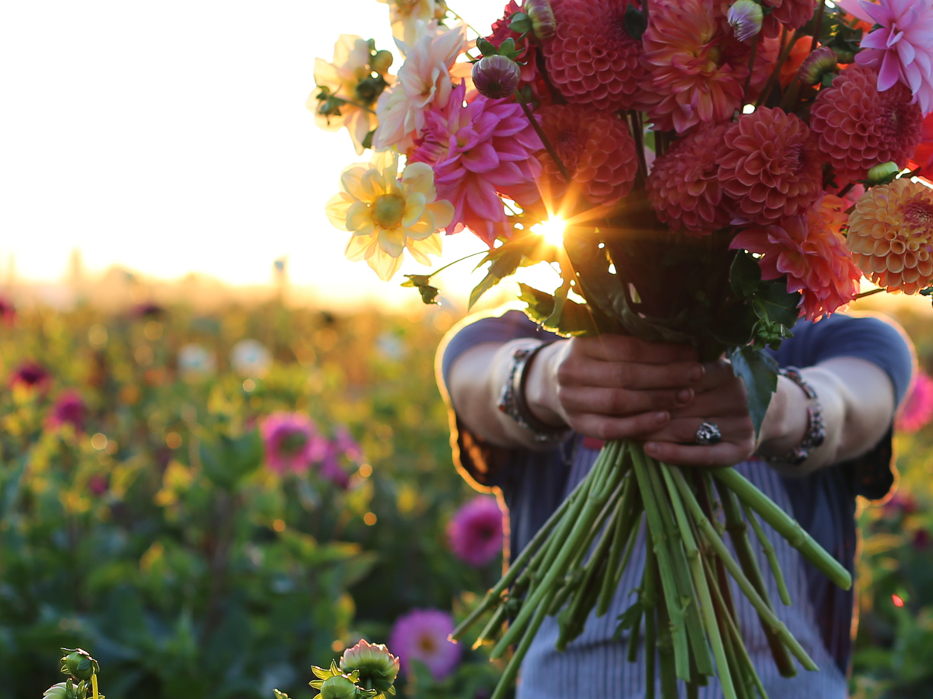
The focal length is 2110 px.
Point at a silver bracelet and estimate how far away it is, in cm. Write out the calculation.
Pixel: (519, 399)
Edges: (513, 347), (536, 442)
Span in the image = √((536 − 513)² + (442 − 347)²) = 98 px
True span ≈ 7.0 cm
Distance = focal length × true span ÷ span in the image = 2110 × 7.0 ÷ 98 = 150.7 cm
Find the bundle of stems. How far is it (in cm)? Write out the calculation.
Pixel: (667, 589)
Edges: (506, 574), (847, 586)
Span in the image = √((847 − 506)² + (586 − 574)²) = 341 px
True span ≈ 22.8 cm
Distance = focal length × true span ÷ span in the image = 2110 × 22.8 ÷ 341 = 141.1 cm
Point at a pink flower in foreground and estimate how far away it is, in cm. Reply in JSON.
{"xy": [902, 24], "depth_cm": 120.0}
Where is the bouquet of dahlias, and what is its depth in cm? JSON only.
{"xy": [682, 186], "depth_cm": 120.7}
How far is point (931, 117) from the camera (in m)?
1.231
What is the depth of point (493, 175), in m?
1.229
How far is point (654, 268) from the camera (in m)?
1.307
